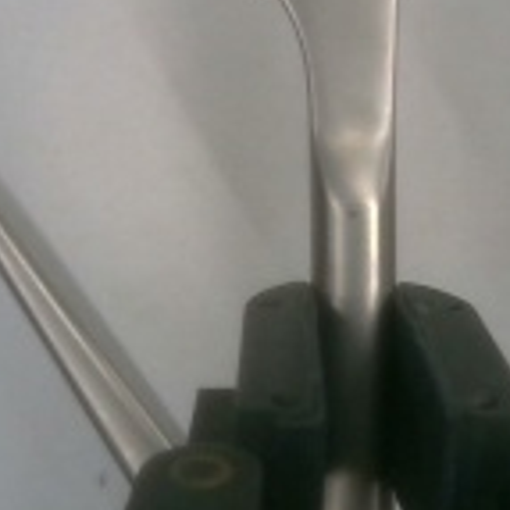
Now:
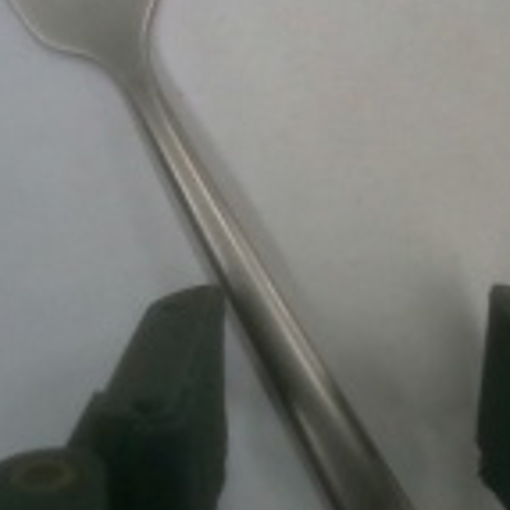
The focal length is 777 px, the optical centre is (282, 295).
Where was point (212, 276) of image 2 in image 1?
[5, 276]
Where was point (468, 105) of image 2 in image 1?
[182, 130]
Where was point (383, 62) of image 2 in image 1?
[117, 106]
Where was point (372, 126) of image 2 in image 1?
[114, 153]
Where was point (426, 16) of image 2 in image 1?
[145, 70]
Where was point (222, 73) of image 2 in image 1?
[1, 126]
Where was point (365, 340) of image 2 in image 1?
[123, 312]
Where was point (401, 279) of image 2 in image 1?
[145, 263]
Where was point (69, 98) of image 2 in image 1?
out of view
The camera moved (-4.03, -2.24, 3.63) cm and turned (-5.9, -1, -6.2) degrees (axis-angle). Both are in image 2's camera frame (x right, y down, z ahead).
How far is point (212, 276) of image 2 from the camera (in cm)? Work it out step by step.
Match in image 1: (5, 276)
Lens distortion: small
Corrected for the turn = (5, 276) rotated by (5.9, 1, 6.2) degrees = (26, 167)
Parallax in x = 26 - 212 = -186 px
Pixels from centre = 26 - 282 = -256 px
Depth = (focal length * move right - pixels from centre * move ahead) / parallax = (777 * (-4.03) - (-256) * 3.63) / (-186) = (-3131.31 - (-929.28)) / (-186) = -2202.03 / (-186) = 11.8 cm
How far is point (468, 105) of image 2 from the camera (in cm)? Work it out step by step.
Match in image 1: (182, 130)
Lens distortion: small
Corrected for the turn = (182, 130) rotated by (5.9, 1, 6.2) degrees = (216, 35)
Parallax in x = 216 - 468 = -252 px
Pixels from centre = 216 - 282 = -66 px
Depth = (focal length * move right - pixels from centre * move ahead) / parallax = (777 * (-4.03) - (-66) * 3.63) / (-252) = (-3131.31 - (-239.58)) / (-252) = -2891.73 / (-252) = 11.5 cm
